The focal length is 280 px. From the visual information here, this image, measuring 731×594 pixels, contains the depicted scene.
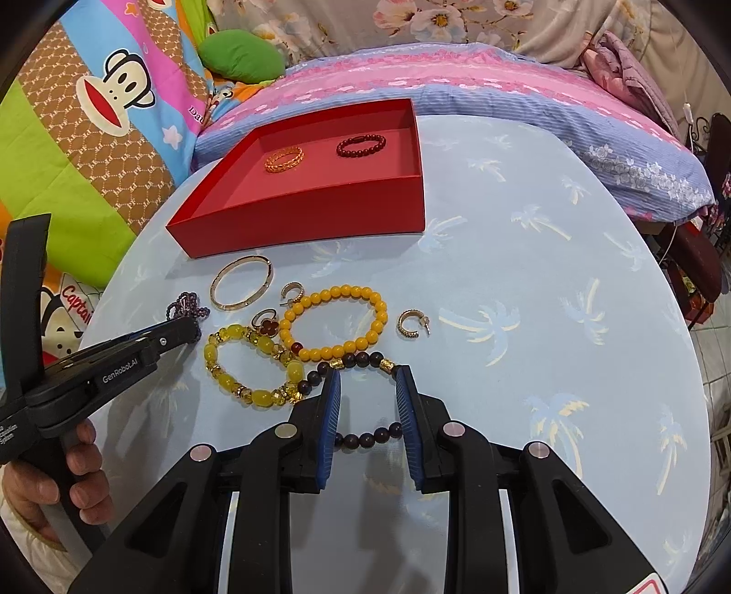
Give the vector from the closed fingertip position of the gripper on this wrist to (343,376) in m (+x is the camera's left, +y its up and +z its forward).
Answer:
(0.015, -0.003, 0.032)

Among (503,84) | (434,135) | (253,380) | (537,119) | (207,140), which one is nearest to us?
(253,380)

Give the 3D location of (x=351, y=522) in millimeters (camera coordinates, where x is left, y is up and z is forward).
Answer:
(8, -108, 113)

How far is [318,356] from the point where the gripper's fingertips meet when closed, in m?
0.05

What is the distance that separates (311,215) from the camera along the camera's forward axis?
20.4 centimetres

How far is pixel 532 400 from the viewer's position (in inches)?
5.12

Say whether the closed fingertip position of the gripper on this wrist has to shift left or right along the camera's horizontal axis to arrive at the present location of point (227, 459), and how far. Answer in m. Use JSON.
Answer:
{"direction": "left", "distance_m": 0.044}

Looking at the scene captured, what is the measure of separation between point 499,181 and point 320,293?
20.3 cm

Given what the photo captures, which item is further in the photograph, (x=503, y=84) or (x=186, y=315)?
(x=503, y=84)

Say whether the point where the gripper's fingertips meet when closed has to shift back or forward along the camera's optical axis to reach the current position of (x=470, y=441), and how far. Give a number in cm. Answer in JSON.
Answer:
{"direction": "back", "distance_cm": 5.8}

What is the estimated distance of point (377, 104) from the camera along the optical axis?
0.31m

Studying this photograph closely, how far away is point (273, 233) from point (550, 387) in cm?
22.9

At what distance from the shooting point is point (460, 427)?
0.08 m

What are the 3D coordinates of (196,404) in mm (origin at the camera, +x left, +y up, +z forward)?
(120, -68, 165)

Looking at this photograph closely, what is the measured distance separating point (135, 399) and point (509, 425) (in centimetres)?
28.0

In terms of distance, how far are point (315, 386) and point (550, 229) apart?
216 millimetres

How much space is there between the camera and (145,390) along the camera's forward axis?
0.18 m

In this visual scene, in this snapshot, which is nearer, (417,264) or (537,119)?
(417,264)

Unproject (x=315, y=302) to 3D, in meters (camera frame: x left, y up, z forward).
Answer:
(0.035, 0.003, 0.192)

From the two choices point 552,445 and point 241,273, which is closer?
point 552,445

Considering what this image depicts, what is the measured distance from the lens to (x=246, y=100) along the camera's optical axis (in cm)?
61.3

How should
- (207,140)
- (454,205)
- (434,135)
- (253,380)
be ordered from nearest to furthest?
(253,380), (454,205), (434,135), (207,140)

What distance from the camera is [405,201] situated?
0.19 meters

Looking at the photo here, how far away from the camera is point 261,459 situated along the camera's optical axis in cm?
6.4

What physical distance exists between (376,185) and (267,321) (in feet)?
0.38

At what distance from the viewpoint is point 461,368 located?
150mm

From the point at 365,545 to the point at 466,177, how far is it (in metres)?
0.30
